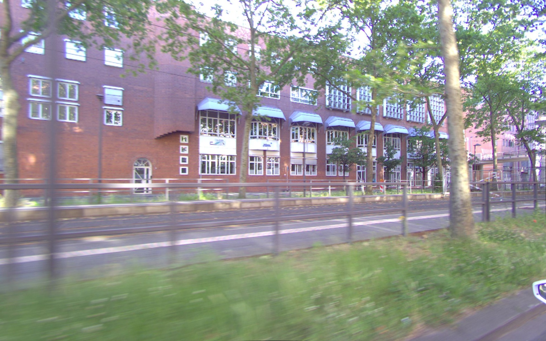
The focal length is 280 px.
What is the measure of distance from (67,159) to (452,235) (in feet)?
89.4

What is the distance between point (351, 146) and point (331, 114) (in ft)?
20.6

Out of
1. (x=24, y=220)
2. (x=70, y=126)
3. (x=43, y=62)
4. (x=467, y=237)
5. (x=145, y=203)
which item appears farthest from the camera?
(x=70, y=126)

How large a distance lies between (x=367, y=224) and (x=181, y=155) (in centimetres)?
2521

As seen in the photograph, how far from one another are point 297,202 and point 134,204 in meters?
7.55

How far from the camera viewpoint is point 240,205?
12.9 m

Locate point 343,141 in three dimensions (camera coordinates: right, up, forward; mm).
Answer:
(8125, 3489, 33146)

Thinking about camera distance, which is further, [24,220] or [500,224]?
[24,220]

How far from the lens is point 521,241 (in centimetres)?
536

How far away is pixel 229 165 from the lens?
31.7 meters

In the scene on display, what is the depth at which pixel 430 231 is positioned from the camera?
17.2 ft

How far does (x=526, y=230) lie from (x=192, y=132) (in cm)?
2646

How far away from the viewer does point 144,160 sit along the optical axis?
31.3 metres

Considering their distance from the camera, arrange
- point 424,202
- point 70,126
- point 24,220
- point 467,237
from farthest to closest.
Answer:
point 70,126, point 424,202, point 24,220, point 467,237

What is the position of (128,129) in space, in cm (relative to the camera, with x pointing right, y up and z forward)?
(-1327, 379, 2540)

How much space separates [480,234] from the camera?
5915 mm

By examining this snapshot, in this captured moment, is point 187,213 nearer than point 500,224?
No

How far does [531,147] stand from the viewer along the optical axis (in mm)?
34722

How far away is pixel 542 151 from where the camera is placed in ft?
125

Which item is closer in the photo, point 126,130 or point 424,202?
point 424,202

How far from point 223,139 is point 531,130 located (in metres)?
37.8

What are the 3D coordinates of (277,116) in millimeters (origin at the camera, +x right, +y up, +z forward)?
(256, 6465, 33425)

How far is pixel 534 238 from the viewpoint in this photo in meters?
5.64
